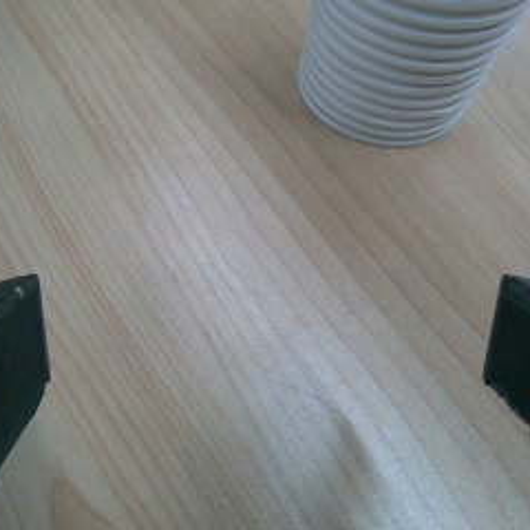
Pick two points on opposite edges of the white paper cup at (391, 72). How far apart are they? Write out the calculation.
True size ≈ 6.8 cm
Endpoints: (301, 72), (486, 72)
Size in pixels = 486 - 301 = 185 px
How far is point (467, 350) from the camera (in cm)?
15.2
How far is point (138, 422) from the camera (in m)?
0.138
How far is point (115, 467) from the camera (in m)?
0.132
